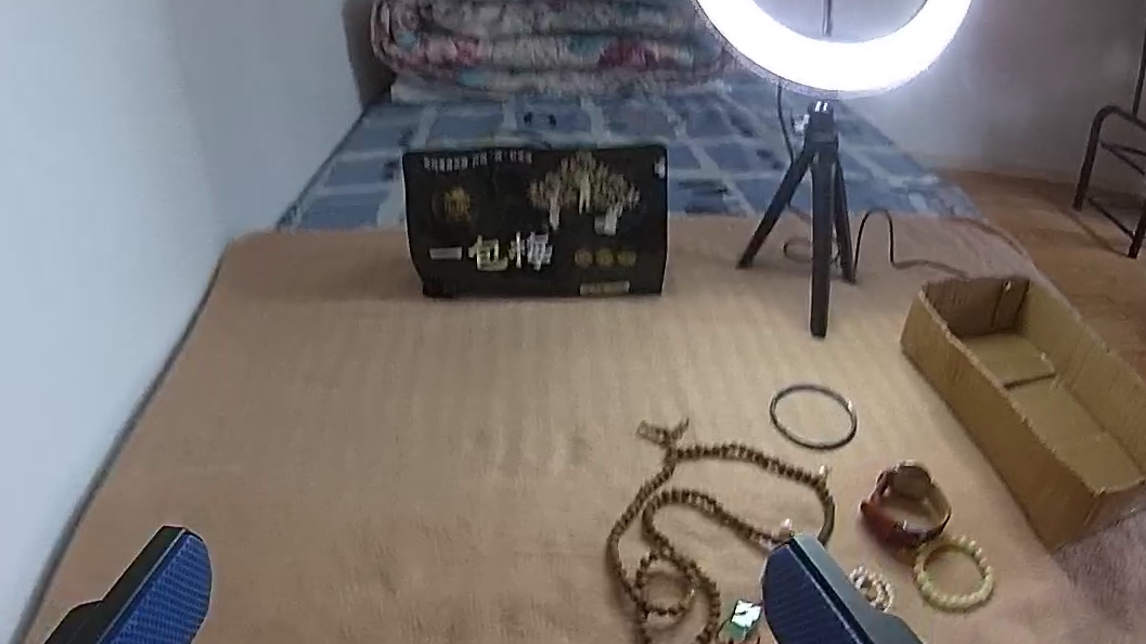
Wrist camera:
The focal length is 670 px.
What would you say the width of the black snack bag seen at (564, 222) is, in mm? around 137 mm
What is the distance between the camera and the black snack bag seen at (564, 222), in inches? around 23.3 in
